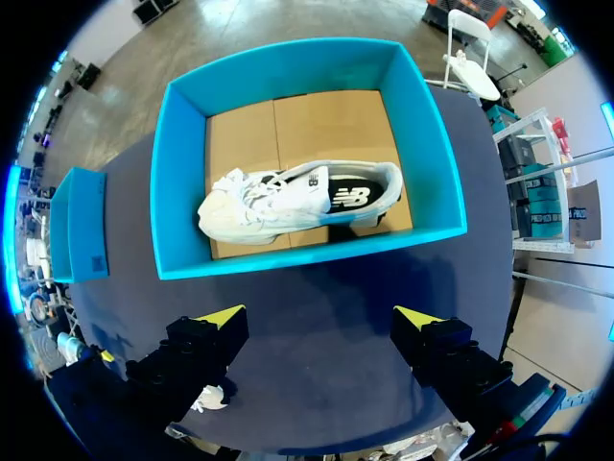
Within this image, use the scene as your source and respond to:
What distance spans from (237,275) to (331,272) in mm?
161

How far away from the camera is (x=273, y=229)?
0.804 ft

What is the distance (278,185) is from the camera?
0.779 ft

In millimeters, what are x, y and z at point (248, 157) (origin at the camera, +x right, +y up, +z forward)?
(-125, 137, 321)

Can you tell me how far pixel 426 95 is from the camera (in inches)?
7.60

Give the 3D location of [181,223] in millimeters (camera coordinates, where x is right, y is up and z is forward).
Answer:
(-201, 19, 243)

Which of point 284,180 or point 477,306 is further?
point 477,306

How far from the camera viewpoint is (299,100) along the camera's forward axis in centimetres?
32.0

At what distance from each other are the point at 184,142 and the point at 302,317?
35.8 centimetres

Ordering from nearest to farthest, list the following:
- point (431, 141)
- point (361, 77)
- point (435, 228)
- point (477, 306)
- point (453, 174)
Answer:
point (453, 174)
point (431, 141)
point (435, 228)
point (361, 77)
point (477, 306)

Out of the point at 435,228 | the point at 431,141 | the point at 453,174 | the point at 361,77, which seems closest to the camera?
the point at 453,174

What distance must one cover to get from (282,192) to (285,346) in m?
0.272

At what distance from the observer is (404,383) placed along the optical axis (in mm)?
332

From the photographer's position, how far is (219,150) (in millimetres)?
319

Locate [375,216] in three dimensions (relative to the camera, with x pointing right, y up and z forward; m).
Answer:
(0.064, 0.023, 0.228)

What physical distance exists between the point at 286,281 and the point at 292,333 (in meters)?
0.098

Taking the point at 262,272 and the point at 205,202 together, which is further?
the point at 262,272

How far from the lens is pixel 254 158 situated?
321 mm

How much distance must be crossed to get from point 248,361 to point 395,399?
34.2 cm

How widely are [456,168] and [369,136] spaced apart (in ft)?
0.587

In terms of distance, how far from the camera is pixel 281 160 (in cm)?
32.2

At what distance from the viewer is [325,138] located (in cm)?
32.3

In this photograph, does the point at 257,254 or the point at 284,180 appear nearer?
the point at 284,180
